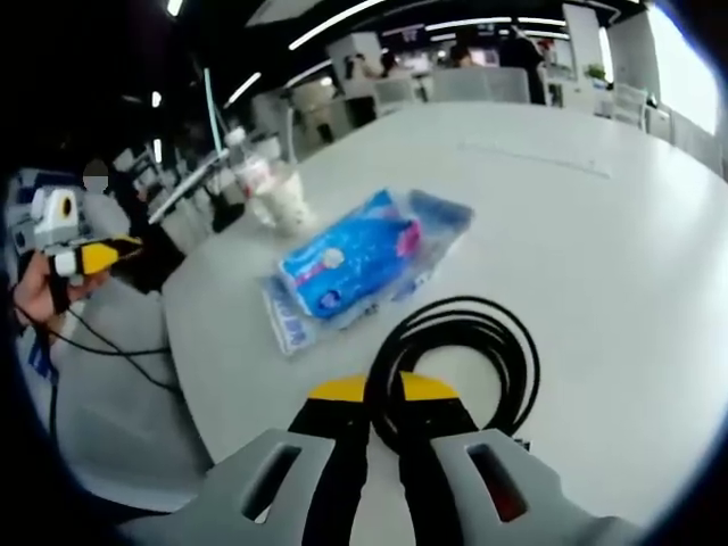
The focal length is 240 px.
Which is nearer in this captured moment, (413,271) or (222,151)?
(413,271)

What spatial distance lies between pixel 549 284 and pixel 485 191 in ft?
0.52

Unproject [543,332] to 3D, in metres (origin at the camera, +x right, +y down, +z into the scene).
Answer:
(0.119, 0.047, 0.137)

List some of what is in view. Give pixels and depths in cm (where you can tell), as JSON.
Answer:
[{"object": "cable", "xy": [461, 313]}, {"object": "cup", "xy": [284, 203], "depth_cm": 28.4}, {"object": "packet", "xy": [354, 263], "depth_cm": 21.8}, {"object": "bottle", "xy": [243, 172], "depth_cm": 30.0}]

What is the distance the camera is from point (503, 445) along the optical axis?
1.79 inches

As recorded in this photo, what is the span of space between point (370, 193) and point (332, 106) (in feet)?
13.01

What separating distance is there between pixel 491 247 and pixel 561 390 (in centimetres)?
14.2

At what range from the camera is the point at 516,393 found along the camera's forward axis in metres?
0.11

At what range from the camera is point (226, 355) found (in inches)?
8.14

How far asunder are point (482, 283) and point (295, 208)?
0.24m

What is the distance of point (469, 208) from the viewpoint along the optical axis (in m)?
0.21

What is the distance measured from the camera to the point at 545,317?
0.471ft

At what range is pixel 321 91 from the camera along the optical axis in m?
3.32

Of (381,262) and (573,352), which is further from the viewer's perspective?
(381,262)

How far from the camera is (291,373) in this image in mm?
175

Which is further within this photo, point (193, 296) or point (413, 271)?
point (193, 296)

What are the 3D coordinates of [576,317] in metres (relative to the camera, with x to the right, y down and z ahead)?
(0.150, 0.038, 0.132)

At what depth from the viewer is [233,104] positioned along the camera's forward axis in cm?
295.4
